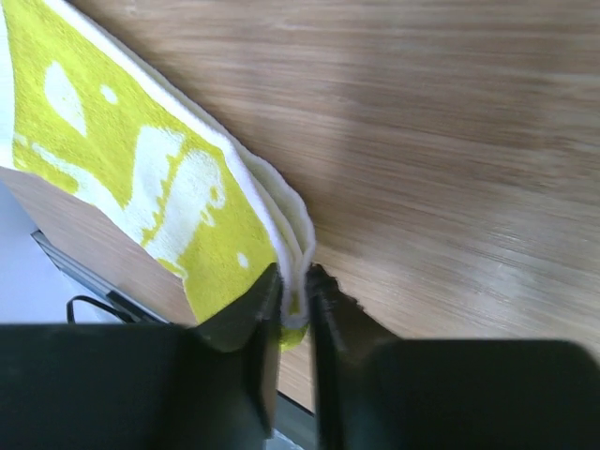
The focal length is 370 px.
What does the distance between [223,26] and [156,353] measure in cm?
11.5

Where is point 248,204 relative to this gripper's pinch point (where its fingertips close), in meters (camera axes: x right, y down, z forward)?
(-0.019, -0.026, 0.007)

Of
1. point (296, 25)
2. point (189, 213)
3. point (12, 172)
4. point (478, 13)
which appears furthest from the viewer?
point (12, 172)

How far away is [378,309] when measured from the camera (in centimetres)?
16.8

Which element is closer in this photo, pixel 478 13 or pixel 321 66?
pixel 478 13

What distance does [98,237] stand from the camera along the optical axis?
0.370 metres

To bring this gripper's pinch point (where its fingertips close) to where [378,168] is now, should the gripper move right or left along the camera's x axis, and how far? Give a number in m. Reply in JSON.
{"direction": "right", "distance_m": 0.028}

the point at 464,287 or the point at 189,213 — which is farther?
the point at 189,213

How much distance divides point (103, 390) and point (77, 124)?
0.212m

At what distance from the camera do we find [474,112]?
0.091 meters

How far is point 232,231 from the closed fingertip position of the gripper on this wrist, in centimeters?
4.2

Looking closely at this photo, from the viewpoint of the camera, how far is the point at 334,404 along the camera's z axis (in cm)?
6.1

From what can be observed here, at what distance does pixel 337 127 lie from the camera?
11.8 centimetres

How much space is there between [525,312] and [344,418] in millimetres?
92

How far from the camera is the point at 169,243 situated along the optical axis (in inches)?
8.78

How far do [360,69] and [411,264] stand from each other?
0.239ft

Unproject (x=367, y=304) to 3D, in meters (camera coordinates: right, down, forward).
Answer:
(0.031, 0.037, 0.170)

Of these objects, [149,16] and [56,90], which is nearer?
[149,16]

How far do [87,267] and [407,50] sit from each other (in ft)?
1.730

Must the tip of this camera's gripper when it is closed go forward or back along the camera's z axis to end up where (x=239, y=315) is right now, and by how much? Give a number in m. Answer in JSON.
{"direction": "back", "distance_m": 0.061}

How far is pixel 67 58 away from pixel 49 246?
0.497m

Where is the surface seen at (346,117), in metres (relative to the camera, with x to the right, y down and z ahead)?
(0.014, -0.033, 0.114)

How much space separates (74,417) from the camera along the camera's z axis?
0.098 feet

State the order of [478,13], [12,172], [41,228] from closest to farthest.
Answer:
[478,13]
[12,172]
[41,228]

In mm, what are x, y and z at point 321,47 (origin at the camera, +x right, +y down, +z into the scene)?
(6, -50, 104)

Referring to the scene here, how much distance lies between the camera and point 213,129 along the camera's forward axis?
14.5 cm

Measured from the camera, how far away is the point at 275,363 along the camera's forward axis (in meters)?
0.107
